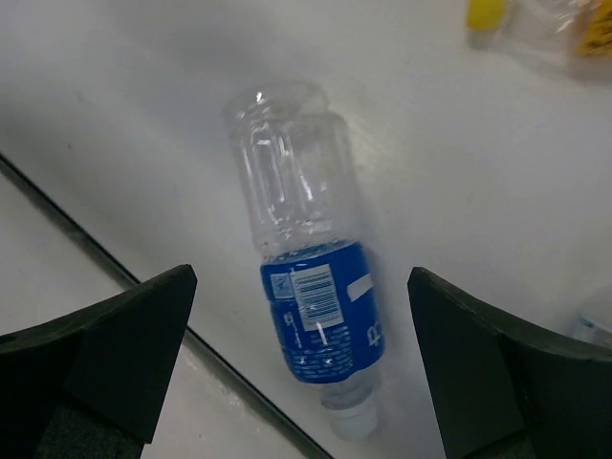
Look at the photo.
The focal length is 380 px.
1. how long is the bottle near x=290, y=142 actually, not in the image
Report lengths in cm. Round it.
23 centimeters
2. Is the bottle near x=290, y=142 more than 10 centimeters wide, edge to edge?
Nope
